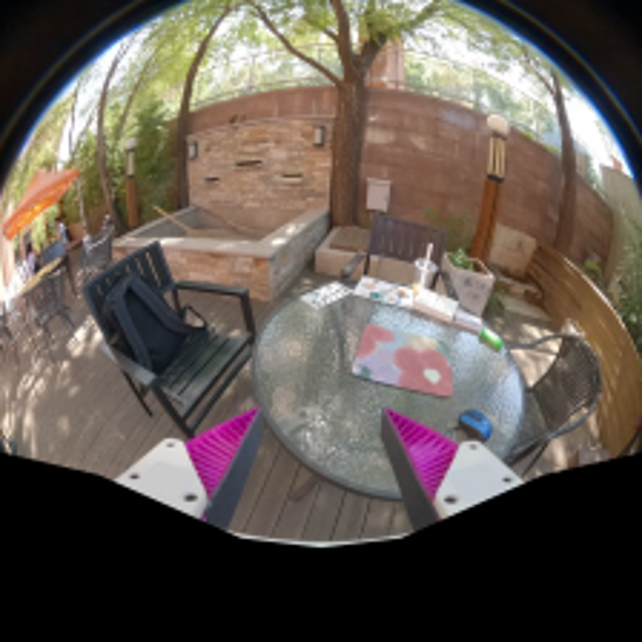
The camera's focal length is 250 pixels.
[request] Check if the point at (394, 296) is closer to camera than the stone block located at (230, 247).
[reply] Yes.
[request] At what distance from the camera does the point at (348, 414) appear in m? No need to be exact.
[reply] Depth: 0.5m.
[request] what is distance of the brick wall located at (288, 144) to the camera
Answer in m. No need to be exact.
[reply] Depth: 2.8m.
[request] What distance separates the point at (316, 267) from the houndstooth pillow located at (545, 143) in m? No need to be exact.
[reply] I'd need a view that shows the houndstooth pillow, and this one doesn't.
